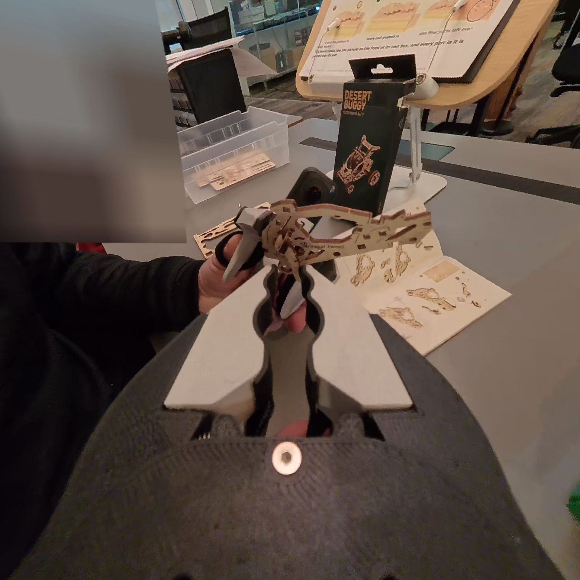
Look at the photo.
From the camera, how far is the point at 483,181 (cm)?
approximately 42.9 centimetres

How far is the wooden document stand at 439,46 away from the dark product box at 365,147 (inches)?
approximately 4.8 inches

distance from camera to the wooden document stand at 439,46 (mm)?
approximately 283 millimetres

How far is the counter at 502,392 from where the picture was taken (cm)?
approximately 21.7 centimetres

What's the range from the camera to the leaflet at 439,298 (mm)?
approximately 287 millimetres

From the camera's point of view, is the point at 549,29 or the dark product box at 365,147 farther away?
the point at 549,29

